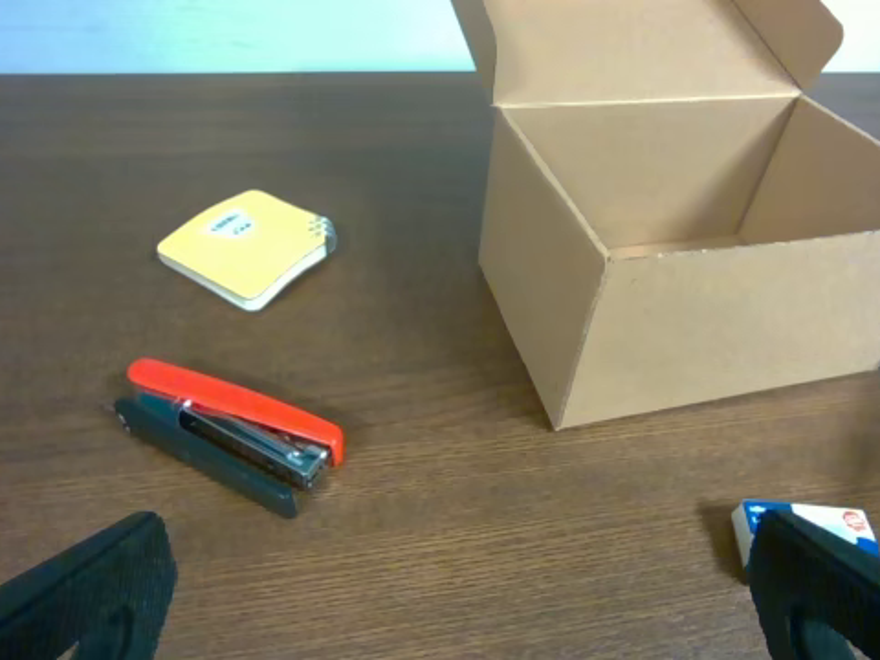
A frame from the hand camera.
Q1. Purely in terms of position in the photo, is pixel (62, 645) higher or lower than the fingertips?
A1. lower

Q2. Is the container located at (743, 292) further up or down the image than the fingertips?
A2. up

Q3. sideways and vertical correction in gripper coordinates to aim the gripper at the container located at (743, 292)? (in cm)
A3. right by 11.5, down by 2.2

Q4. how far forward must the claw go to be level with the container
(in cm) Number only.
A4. 15.9

